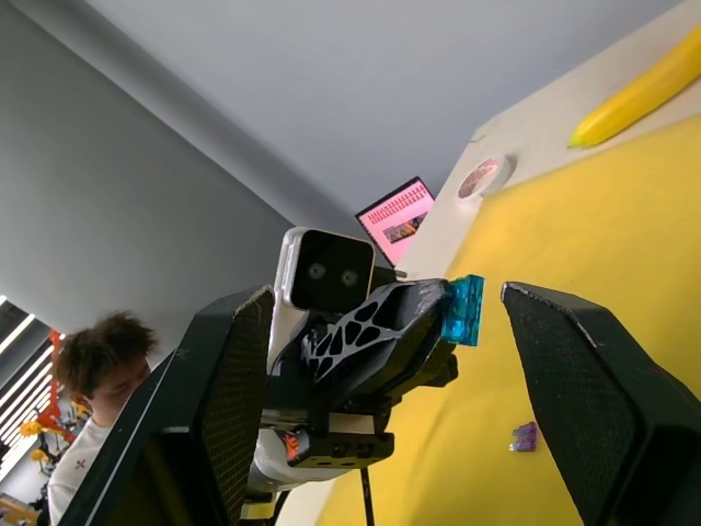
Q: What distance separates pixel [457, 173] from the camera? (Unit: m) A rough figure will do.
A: approx. 0.76 meters
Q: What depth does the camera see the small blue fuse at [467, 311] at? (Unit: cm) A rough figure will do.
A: approx. 11 centimeters
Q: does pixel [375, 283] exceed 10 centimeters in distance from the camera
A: yep
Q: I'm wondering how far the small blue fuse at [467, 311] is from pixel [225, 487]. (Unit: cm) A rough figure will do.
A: approx. 7 centimeters
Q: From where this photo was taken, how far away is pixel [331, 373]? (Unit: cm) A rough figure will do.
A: approx. 15 centimeters
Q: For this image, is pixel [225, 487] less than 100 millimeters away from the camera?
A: yep
